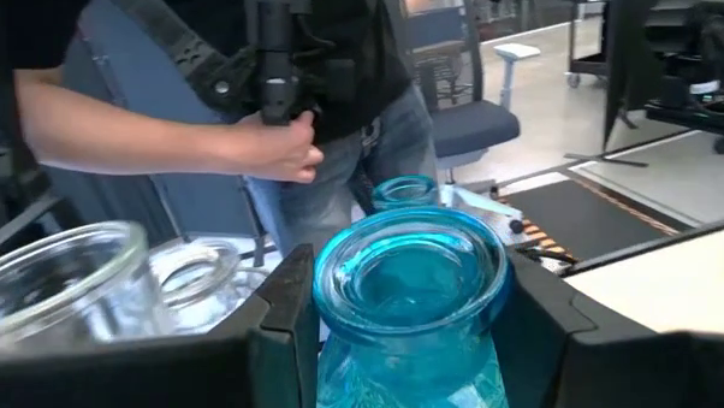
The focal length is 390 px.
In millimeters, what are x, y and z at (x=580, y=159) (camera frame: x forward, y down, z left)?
(2245, -258, -1260)

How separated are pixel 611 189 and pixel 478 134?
2.707 ft

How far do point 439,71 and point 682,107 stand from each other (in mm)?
1573

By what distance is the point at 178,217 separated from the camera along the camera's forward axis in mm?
2283

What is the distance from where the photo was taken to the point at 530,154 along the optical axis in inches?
94.47

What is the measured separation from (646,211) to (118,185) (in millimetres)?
2607

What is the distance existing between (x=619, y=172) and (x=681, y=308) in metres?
2.18

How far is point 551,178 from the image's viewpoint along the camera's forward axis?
211.6 centimetres

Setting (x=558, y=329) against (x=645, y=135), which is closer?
(x=558, y=329)

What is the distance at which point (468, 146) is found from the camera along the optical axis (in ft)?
5.33

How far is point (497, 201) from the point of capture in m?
1.99

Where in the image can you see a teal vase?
(409, 289)

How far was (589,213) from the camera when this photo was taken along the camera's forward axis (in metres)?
1.75

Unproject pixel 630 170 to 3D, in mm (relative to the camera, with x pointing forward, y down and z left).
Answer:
(2039, -178, -1413)

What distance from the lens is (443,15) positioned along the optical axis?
6.329ft

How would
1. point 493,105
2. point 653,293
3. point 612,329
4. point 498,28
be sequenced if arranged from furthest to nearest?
point 498,28 > point 493,105 > point 653,293 > point 612,329

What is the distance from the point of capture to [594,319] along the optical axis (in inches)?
2.47

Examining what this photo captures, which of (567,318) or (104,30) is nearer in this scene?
(567,318)
